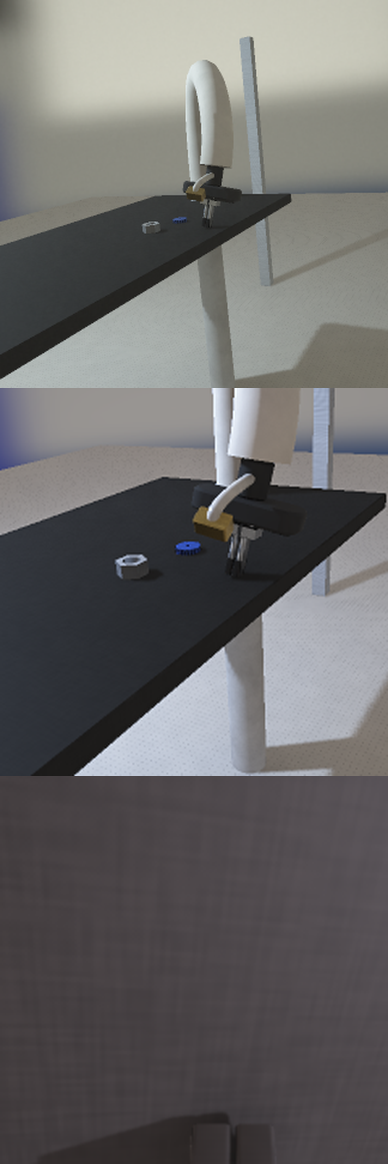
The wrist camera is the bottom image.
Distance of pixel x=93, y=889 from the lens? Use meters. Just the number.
0.088
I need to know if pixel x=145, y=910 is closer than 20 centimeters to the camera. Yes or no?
yes
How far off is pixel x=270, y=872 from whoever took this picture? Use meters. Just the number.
0.091
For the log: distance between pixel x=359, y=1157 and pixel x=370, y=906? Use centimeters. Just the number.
7.2
